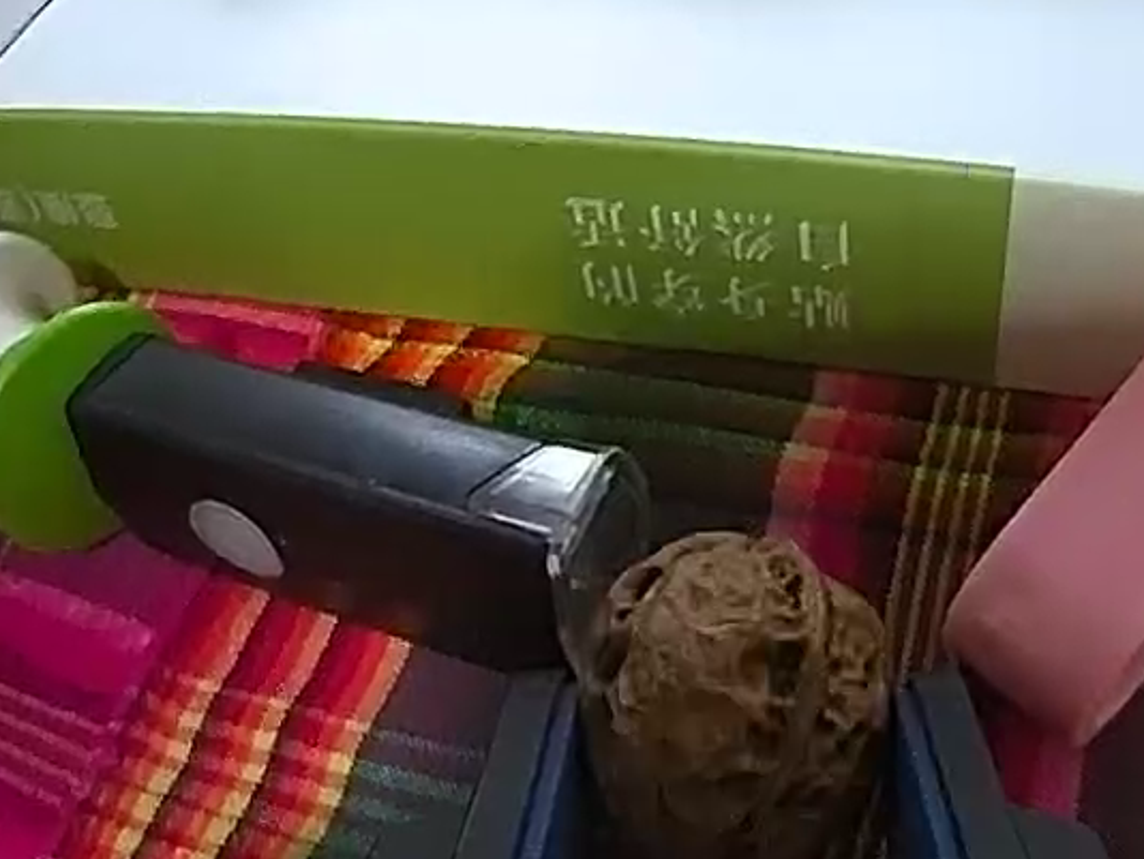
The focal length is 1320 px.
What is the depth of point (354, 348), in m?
0.174
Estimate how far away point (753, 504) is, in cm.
15.2
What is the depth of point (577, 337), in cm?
17.0
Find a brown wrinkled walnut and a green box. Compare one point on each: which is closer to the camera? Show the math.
Brown wrinkled walnut: pixel (735, 680), depth ~ 10.7 cm
Green box: pixel (926, 264), depth ~ 14.5 cm
Comparison: 10.7 < 14.5
Answer: brown wrinkled walnut
